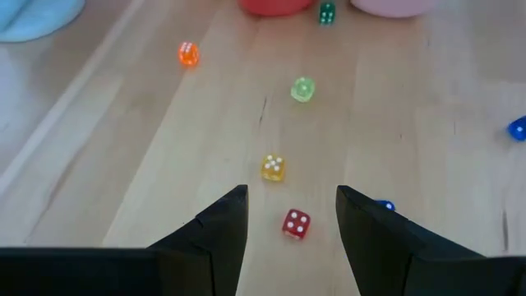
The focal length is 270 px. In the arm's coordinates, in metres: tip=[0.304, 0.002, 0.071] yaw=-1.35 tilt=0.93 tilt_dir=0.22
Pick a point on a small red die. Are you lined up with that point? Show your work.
Small red die: pixel (297, 223)
Spot straight below the gripper: (282, 240)
Offset right in the picture ~ 0.009 m
Offset up in the picture ~ 0.010 m
Picture right, in the arm's axes = (cos(yaw), sin(yaw)) = (cos(-1.35), sin(-1.35)) = (0.219, -0.976)
Picture up, in the arm's axes = (-sin(yaw), cos(yaw)) = (0.976, 0.219)
Move = offset right * picture right + offset up * picture up = 0.009 * (0.219, -0.976) + 0.010 * (0.976, 0.219) = (0.012, -0.007) m
New position = tip + move = (0.304, 0.002) + (0.012, -0.007) = (0.316, -0.005) m
Length of the move = sqrt(0.012**2 + (-0.007)**2) = 0.014 m
Lined up (within 0.02 m)? 0.014 < 0.02, so yes
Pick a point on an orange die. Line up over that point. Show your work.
Orange die: pixel (189, 50)
Spot straight below the gripper: (282, 240)
Offset right in the picture ~ -0.076 m
Offset up in the picture ~ 0.153 m
Picture right, in the arm's axes = (cos(yaw), sin(yaw)) = (cos(-1.35), sin(-1.35)) = (0.219, -0.976)
Picture up, in the arm's axes = (-sin(yaw), cos(yaw)) = (0.976, 0.219)
Move = offset right * picture right + offset up * picture up = -0.076 * (0.219, -0.976) + 0.153 * (0.976, 0.219) = (0.133, 0.108) m
New position = tip + move = (0.304, 0.002) + (0.133, 0.108) = (0.437, 0.110) m
Length of the move = sqrt(0.133**2 + 0.108**2) = 0.171 m
Lined up before moving (within 0.02 m)? 0.171 >= 0.02, so no
